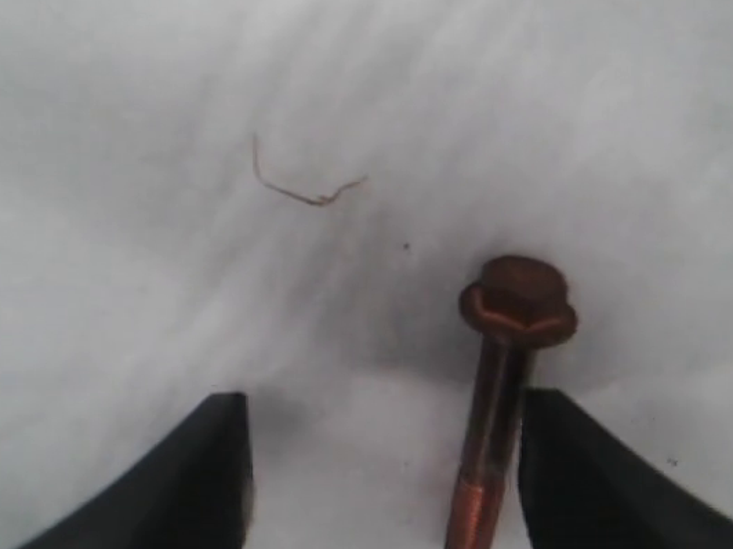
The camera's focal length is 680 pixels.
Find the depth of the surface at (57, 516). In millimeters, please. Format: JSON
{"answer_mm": 143}
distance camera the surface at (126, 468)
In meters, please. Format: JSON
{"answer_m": 0.139}
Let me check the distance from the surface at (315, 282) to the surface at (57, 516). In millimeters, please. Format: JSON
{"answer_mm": 74}
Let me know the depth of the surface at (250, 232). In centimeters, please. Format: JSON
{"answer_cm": 12.1}
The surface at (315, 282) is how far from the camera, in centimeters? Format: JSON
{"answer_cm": 12.6}
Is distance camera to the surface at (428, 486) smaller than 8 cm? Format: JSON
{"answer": false}
